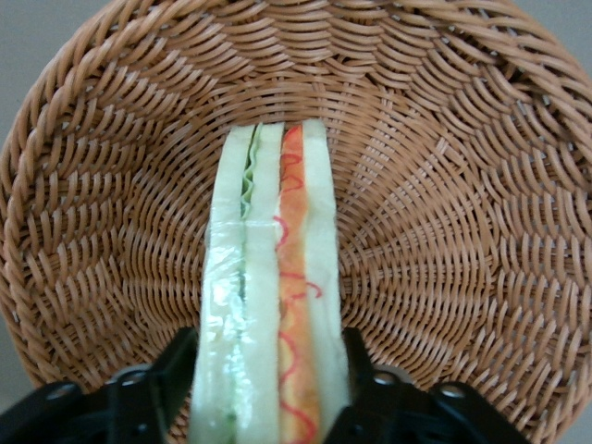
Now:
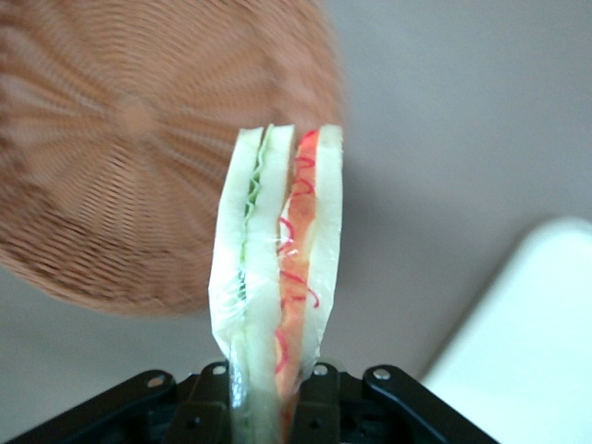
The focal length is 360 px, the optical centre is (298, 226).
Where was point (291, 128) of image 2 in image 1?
moved
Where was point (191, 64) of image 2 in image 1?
[407, 246]
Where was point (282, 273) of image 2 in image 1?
moved
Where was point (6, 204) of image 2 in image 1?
[103, 341]
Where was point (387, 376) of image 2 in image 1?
on the gripper
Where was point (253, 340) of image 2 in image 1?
moved
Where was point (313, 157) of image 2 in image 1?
moved
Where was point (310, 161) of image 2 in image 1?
moved
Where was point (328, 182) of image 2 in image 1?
moved
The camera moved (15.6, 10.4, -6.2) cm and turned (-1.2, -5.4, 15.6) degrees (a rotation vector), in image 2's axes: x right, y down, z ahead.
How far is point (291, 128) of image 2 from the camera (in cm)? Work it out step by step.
Same point in image 1: it moved, so can't triangulate
Depth: about 14.9 cm
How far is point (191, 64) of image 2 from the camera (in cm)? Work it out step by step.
Same point in image 1: (407, 246)
Lens distortion: small
Without the rotation = (407, 246) rotated by (1.2, 5.4, -15.6) degrees = (445, 203)
Shift in x = 445 - 191 = 254 px
Pixels from centre = 445 - 298 = 147 px
Depth = (focal length * move right - pixels from centre * move ahead) / shift = (360 * 15.6 - 147 * (-6.2)) / 254 = (5616 - (-911.4)) / 254 = 6527.4 / 254 = 25.7 cm
